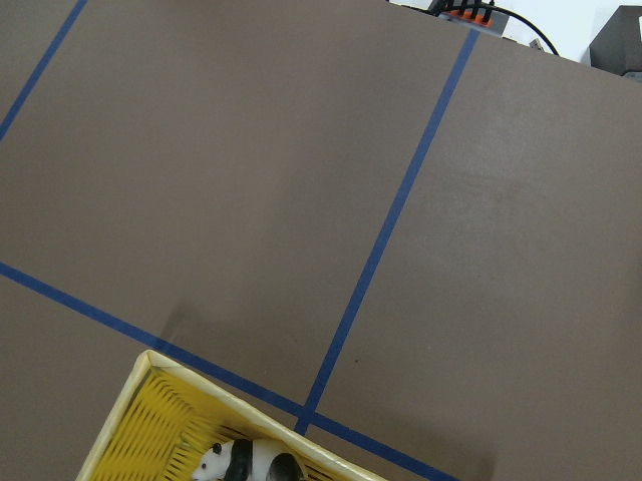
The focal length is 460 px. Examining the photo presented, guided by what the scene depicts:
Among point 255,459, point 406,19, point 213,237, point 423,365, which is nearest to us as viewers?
point 255,459

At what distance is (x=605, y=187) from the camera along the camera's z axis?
41.0 centimetres

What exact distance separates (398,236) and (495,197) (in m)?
0.094

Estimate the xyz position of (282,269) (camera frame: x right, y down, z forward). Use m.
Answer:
(-0.035, 0.027, 0.414)

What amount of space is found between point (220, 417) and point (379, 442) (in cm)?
13.0

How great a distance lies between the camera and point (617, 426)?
0.367 metres

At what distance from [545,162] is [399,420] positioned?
10.29 inches

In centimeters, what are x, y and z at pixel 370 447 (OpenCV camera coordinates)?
(4.0, 16.9, 37.5)

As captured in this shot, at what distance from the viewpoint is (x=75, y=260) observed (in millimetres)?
429

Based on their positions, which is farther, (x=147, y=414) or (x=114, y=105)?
(x=114, y=105)

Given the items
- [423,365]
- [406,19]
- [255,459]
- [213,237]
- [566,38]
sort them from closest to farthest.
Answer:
1. [255,459]
2. [423,365]
3. [213,237]
4. [406,19]
5. [566,38]

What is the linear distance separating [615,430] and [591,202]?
18.9cm

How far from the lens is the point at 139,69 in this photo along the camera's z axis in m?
0.469

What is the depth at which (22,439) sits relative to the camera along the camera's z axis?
0.397 metres

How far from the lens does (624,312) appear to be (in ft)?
1.266

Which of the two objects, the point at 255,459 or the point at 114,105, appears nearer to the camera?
the point at 255,459

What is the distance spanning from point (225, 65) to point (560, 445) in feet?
1.489

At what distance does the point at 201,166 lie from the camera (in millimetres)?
441

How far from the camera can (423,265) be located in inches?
15.99

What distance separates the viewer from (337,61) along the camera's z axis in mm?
456

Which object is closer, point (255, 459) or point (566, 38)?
point (255, 459)

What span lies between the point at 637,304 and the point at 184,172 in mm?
417

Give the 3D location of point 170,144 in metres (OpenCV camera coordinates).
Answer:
(-0.147, -0.091, 0.449)
